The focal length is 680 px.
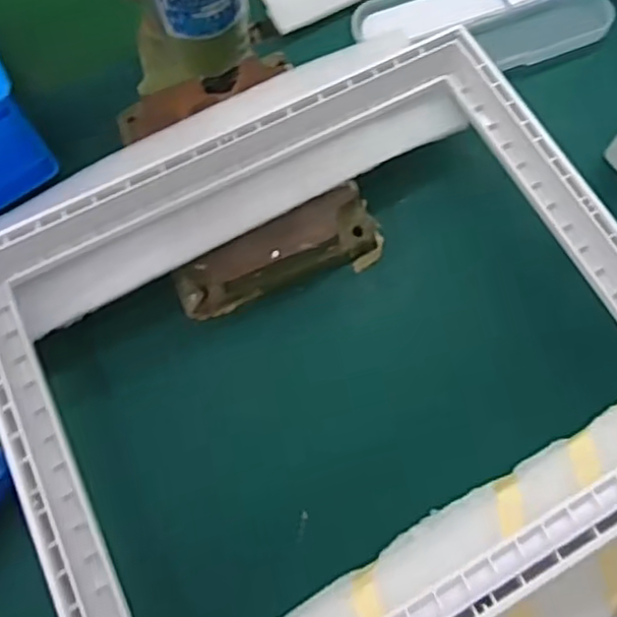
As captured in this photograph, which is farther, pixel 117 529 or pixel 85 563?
pixel 117 529

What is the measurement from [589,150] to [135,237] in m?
0.303

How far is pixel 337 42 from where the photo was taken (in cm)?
46.5

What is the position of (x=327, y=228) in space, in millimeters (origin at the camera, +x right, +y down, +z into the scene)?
(11, -51, 405)

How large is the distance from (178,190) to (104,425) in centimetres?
14.0

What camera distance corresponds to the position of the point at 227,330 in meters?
0.436

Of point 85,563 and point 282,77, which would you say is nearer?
point 85,563

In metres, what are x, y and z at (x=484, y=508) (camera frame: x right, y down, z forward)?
(0.089, 0.097, 0.363)

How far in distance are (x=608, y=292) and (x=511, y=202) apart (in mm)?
79

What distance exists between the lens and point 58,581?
321mm

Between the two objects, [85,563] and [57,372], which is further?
[57,372]

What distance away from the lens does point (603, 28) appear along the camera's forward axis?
45.7 centimetres

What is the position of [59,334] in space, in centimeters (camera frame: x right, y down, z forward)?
(-14.0, 1.1, 39.3)

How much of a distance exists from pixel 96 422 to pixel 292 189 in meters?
0.173

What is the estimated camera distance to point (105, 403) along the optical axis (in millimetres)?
406

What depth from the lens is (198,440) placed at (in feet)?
1.397

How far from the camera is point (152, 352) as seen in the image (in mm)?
421

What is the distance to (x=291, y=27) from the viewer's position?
0.458 metres

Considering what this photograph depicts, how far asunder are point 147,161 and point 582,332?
0.893ft

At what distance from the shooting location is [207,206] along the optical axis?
0.393 m

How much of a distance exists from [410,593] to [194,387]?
16.8cm
